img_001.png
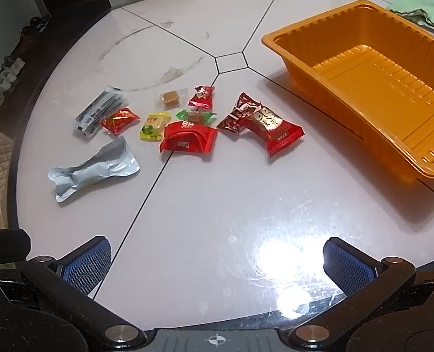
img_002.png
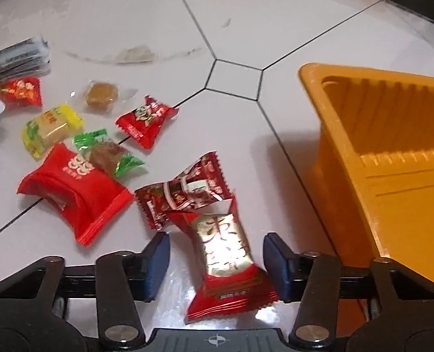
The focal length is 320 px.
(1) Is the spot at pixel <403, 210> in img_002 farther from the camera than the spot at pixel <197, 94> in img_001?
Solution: no
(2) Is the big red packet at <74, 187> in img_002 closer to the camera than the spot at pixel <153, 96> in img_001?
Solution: yes
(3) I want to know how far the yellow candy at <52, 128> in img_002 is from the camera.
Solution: 209 millimeters
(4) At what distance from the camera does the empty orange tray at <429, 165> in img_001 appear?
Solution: 244 millimeters
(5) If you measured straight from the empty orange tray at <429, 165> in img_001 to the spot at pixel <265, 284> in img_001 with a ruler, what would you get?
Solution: 185 millimeters
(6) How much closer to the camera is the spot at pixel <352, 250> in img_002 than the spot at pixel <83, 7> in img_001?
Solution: 2489 millimeters
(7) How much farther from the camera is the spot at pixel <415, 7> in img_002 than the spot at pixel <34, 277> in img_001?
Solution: 996 millimeters
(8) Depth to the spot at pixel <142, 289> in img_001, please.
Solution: 303 millimeters
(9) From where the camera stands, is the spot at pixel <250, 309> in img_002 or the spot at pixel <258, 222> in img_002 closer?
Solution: the spot at pixel <250, 309> in img_002
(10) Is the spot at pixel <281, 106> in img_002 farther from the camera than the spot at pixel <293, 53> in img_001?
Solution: no
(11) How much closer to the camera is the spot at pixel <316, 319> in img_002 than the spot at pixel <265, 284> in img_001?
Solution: 223 millimeters
